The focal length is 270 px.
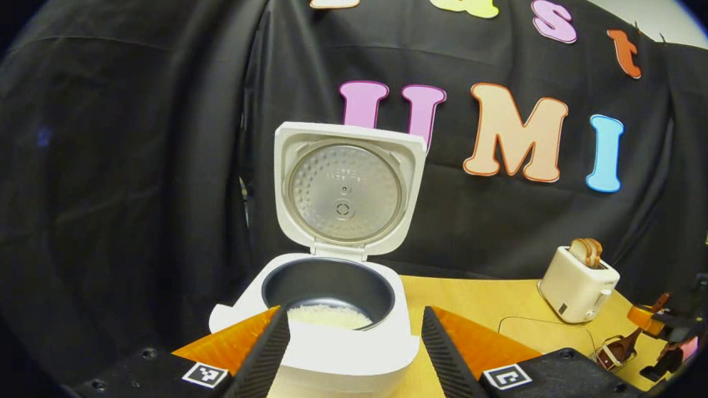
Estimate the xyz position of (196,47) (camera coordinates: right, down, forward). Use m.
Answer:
(-0.396, -0.427, 0.478)

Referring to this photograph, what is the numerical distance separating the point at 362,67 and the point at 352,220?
1.796 feet

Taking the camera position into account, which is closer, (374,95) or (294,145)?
(294,145)

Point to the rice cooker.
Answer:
(334, 341)

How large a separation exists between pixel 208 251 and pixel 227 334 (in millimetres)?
676

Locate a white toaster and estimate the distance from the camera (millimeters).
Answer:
(577, 284), 419 millimeters

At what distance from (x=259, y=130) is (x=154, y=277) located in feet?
1.787

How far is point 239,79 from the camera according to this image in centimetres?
63.5

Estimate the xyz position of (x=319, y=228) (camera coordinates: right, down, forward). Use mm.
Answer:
(-59, 57, 452)

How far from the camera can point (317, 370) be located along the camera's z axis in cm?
17.9

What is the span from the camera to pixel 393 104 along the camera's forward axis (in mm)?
702

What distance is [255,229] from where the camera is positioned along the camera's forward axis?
0.776m

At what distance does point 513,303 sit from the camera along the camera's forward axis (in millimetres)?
565

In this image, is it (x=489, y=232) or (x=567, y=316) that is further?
(x=489, y=232)

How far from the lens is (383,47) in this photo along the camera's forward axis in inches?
26.10

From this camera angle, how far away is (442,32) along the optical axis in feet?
1.990

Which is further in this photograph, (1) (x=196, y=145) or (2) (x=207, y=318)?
(2) (x=207, y=318)

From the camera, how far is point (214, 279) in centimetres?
69.8

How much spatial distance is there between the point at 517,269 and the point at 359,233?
2.065ft
